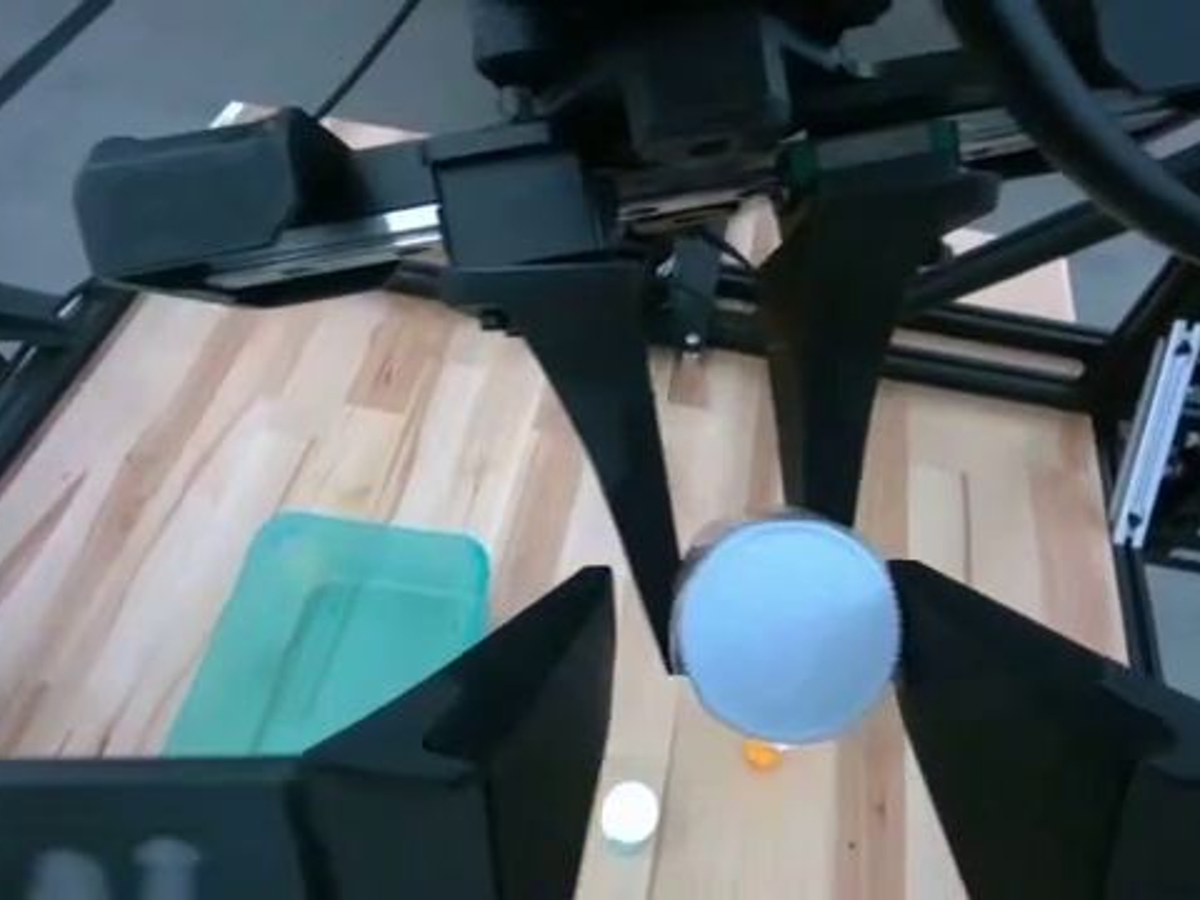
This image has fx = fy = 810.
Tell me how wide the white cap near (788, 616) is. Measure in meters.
0.027
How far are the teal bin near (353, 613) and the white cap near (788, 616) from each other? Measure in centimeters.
44.4
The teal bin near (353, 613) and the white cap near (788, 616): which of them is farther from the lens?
teal bin
